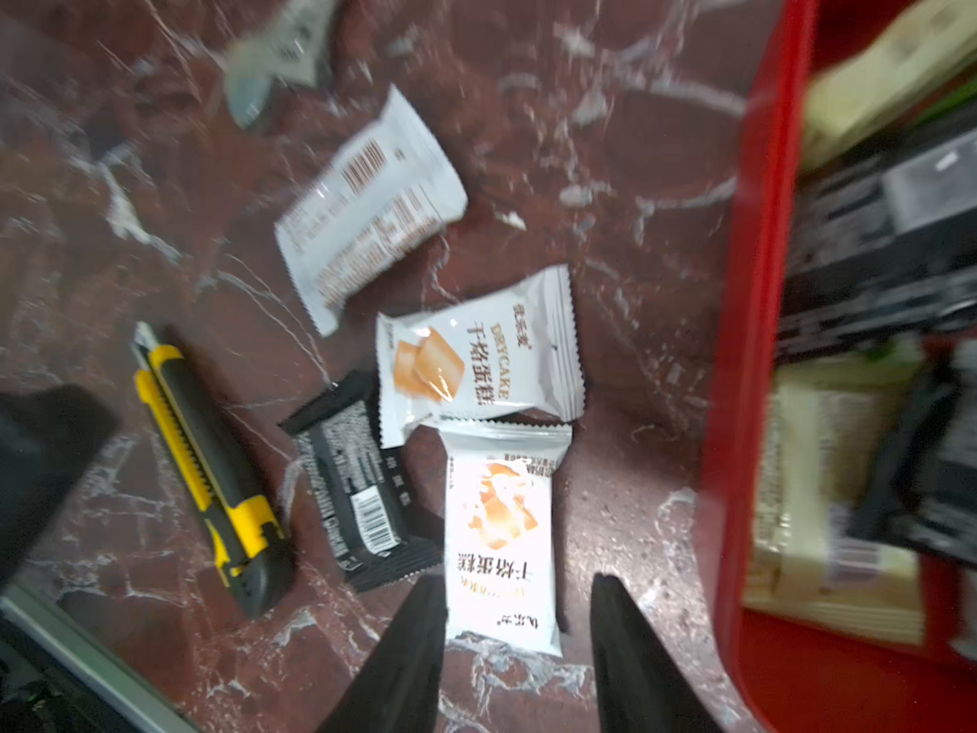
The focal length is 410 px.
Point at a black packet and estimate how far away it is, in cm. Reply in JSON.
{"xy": [384, 532], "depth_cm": 17.5}
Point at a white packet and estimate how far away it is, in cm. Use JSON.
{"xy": [388, 194], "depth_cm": 17.1}
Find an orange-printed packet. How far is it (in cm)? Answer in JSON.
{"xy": [502, 459], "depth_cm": 15.9}
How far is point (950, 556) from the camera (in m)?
0.11
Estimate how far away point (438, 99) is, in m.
0.18
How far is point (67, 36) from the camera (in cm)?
26.2
